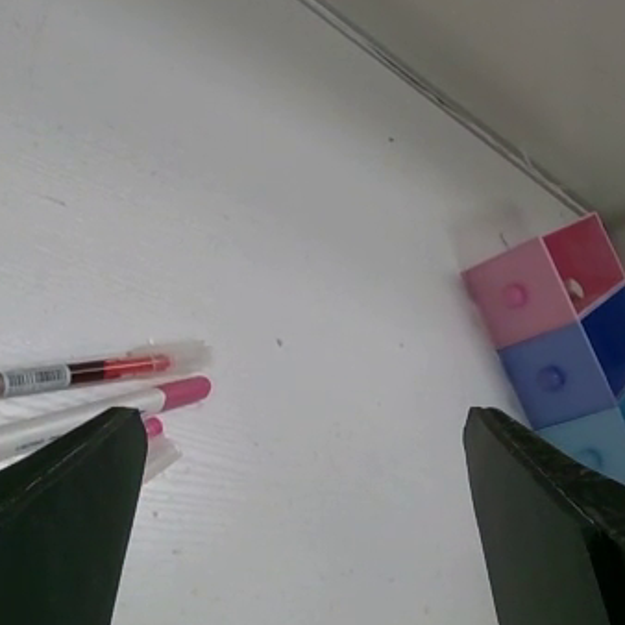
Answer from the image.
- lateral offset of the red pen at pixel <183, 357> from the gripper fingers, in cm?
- left by 6.9 cm
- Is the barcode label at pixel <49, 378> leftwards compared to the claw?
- yes
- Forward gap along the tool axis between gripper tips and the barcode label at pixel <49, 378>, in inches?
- 4.0 in
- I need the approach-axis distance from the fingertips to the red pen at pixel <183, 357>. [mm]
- 148 mm
